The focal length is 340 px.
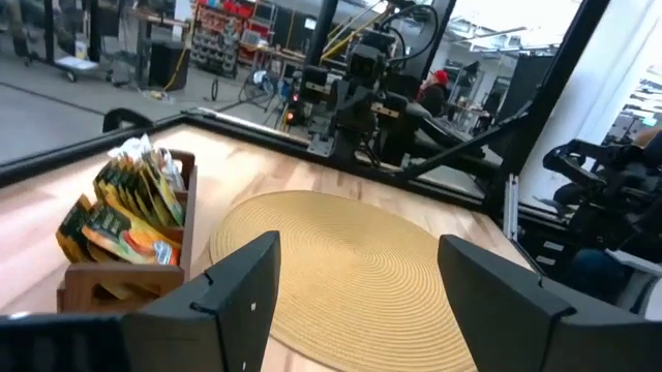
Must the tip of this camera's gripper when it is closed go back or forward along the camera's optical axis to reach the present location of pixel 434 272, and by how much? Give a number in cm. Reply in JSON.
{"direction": "forward", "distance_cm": 23.9}

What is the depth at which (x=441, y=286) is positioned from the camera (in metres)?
0.332

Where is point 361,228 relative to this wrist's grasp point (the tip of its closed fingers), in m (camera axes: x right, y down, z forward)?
(0.021, 0.026, 0.271)

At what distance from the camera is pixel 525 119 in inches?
23.53

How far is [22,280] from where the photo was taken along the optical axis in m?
0.213

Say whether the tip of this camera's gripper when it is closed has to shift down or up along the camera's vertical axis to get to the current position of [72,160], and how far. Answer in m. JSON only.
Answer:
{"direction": "up", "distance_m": 0.048}

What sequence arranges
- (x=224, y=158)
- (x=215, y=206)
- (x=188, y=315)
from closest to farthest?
(x=188, y=315) < (x=215, y=206) < (x=224, y=158)

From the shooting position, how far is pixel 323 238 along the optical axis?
34.6 cm

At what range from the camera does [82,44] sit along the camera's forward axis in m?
2.990

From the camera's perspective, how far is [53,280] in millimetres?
221

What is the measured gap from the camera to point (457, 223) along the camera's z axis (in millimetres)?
476

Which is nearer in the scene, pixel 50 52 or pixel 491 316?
pixel 491 316

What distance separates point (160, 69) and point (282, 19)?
124.7 centimetres

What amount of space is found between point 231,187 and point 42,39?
143.52 inches

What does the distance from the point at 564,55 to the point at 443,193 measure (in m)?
0.304

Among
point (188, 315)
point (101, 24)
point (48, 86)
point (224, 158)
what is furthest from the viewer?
point (101, 24)

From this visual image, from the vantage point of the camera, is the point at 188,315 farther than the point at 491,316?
No

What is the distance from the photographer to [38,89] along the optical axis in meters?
2.274

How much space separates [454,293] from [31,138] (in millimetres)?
2360

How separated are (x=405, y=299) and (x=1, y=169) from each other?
37.0cm

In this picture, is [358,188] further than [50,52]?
No

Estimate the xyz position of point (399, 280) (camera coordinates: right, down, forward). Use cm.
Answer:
(6.3, 8.8, 32.2)

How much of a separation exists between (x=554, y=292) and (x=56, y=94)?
3023 millimetres

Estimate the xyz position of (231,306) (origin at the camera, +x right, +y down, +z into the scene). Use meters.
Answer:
(-0.020, 0.023, 0.065)

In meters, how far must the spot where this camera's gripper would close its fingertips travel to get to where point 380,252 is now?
0.250

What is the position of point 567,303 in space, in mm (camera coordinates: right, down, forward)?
(44, 22, 63)

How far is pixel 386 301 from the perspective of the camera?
11.57 inches
